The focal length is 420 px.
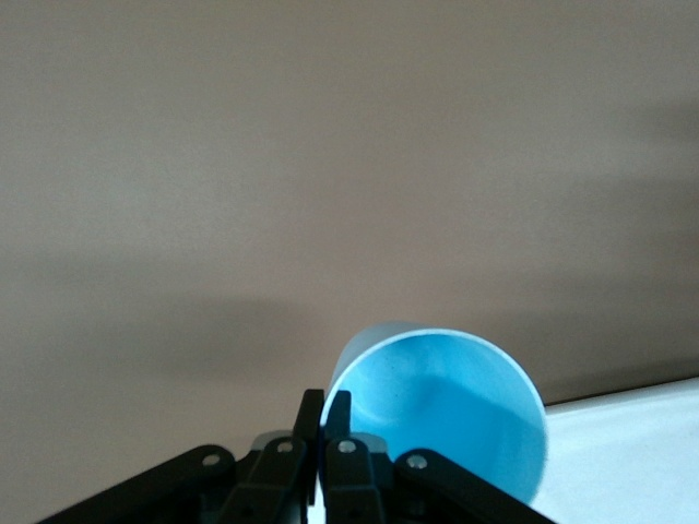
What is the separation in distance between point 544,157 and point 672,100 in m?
0.119

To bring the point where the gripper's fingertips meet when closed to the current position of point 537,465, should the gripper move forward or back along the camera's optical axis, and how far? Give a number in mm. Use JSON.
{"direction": "back", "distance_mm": 20}

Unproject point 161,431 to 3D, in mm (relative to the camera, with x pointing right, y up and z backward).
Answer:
(-181, -156, -397)

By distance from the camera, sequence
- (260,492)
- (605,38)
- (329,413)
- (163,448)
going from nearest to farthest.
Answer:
(260,492) → (329,413) → (605,38) → (163,448)

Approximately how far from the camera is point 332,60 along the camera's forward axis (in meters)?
0.369

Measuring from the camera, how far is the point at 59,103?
37.8cm

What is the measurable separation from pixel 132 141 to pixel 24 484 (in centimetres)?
34.3

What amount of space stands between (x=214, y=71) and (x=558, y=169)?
31.6 cm

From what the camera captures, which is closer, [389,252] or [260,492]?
[260,492]

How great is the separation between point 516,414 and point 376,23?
341 millimetres

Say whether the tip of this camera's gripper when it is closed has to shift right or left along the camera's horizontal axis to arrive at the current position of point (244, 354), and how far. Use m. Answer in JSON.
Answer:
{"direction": "left", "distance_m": 0.090}

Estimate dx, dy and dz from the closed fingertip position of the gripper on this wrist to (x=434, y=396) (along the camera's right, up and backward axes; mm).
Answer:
(50, -1, -40)

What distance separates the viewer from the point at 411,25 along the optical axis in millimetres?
365

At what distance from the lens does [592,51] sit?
0.363m

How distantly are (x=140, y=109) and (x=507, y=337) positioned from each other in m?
0.389

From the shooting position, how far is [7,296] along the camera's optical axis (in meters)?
0.392

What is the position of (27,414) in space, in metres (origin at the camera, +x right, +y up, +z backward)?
(-0.309, -0.140, -0.399)

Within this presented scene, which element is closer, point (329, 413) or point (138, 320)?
point (329, 413)

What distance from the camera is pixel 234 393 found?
39.3 cm

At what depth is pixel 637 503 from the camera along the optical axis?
0.381 m

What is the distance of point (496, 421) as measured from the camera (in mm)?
167

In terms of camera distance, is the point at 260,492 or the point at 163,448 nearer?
the point at 260,492

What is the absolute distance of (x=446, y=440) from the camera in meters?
0.187

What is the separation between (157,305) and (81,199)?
0.390ft

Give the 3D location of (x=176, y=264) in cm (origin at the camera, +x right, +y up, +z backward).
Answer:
(-16.1, 0.2, -38.6)

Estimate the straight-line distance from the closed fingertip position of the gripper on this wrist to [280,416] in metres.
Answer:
0.249

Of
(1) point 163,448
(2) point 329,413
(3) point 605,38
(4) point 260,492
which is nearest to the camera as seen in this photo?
(4) point 260,492
